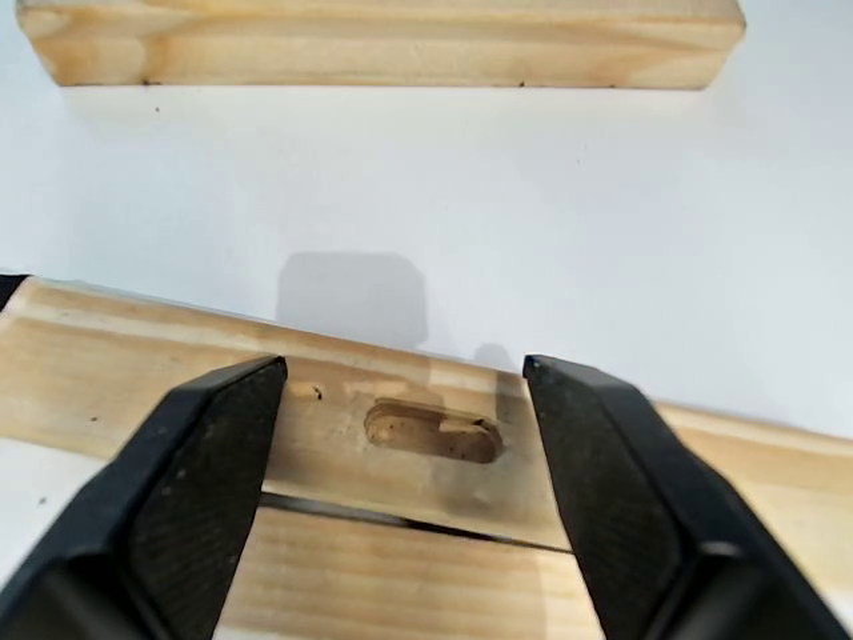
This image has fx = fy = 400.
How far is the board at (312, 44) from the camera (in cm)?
14.6
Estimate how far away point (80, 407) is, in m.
0.098
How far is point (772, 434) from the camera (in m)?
0.110
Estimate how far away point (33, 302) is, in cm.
10.6
